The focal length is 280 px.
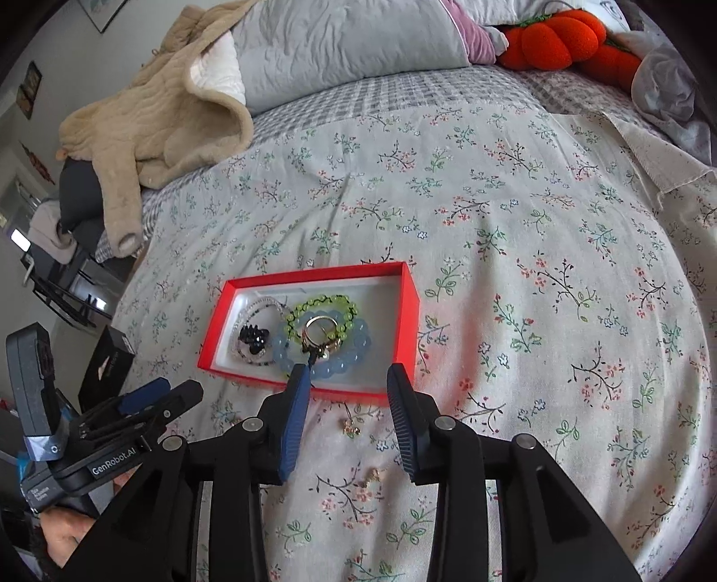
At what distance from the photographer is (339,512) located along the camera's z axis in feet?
0.543

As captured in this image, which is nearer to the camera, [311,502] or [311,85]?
[311,502]

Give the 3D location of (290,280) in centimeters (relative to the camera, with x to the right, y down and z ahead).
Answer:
(-5.3, -1.9, 23.7)

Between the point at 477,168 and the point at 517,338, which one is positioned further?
the point at 477,168

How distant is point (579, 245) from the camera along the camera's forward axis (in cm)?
19.1

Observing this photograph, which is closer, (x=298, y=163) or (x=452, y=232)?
(x=452, y=232)

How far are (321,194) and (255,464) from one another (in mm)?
388

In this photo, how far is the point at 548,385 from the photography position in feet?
0.521

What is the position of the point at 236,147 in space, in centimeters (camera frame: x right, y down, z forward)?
(-23.1, -31.3, 45.6)

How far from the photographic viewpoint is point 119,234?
25.09 inches

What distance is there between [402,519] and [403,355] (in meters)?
0.122

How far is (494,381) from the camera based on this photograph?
175 mm

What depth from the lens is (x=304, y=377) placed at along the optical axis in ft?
0.342

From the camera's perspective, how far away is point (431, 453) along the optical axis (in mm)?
68

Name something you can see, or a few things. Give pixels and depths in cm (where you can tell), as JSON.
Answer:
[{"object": "grey pillow", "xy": [340, 40]}, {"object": "beige fleece jacket", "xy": [148, 117], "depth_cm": 62.4}, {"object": "small gold earring", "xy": [349, 426], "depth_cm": 19.9}]

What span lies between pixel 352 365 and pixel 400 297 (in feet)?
0.185

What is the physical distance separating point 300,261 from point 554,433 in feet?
0.981

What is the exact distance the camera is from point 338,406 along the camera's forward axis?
0.212 meters
